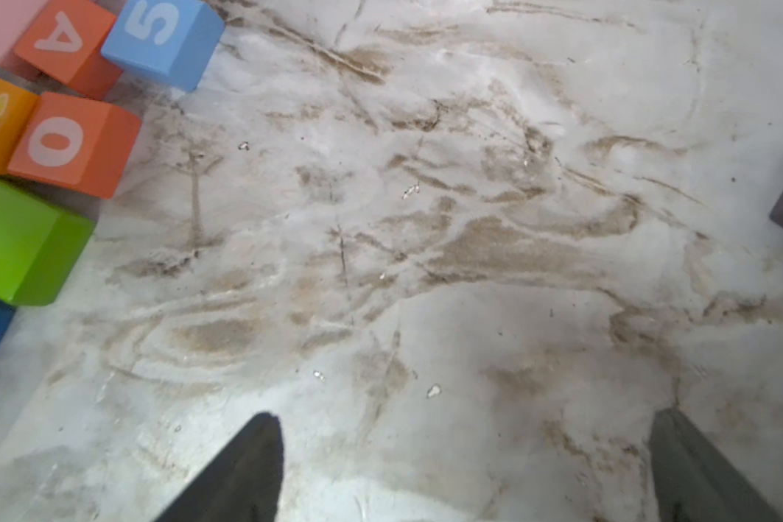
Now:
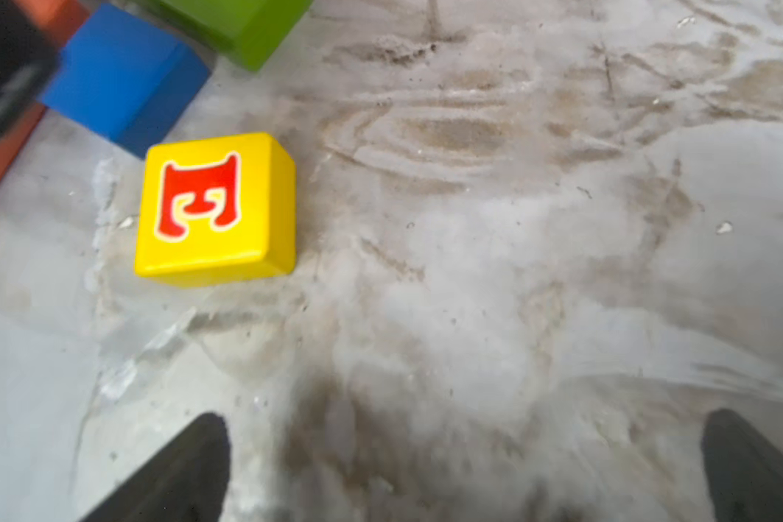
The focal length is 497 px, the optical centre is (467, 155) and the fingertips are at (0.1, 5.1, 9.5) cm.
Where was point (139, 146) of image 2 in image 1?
out of view
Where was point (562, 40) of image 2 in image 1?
[304, 228]
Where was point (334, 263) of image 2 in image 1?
[118, 472]
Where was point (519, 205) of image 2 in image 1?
[265, 395]
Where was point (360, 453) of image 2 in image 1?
out of view
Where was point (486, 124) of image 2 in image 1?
[239, 322]
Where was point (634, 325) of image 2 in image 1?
[355, 494]
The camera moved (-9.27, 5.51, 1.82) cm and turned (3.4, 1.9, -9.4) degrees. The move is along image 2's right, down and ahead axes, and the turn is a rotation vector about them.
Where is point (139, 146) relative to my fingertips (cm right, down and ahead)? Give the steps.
Same point in image 1: out of view, so can't triangulate
Depth ≈ 12.9 cm
Right of the camera = (x − centre x) × depth ÷ focal length = (139 − 467) × 12.9 ÷ 497 = -8.5 cm
Down from the camera = (y − centre y) × depth ÷ focal length = (146 − 155) × 12.9 ÷ 497 = -0.2 cm
From the fingertips = (right, down, depth) − fingertips = (-8.5, -0.2, 12.9) − (0.1, 5.1, 9.5) = (-8.6, -5.3, 3.4) cm
Between the fingers? no
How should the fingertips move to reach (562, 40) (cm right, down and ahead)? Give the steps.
Same point in image 1: (304, 228)
Lens distortion: small
With the camera's turn undone = (304, 228) rotated by (-3.4, -1.9, 9.4) degrees = (272, 230)
Disparity in x = 272 − 562 = -290 px
Pixels from centre = 272 − 467 = -195 px
Depth = (focal length × move right − pixels from centre × move ahead) ÷ disparity = (497 × (-9.27) − (-195) × 1.82) ÷ (-290) = (-4607.19 − (-354.9)) ÷ (-290) = -4252.29 ÷ (-290) = 14.7 cm
Right of the camera ≈ 2.8 cm
Down from the camera ≈ -3.2 cm
From the fingertips = (right, down, depth) − fingertips = (2.8, -3.2, 14.7) − (0.1, 5.1, 9.5) = (2.7, -8.3, 5.2) cm
Between the fingers? no
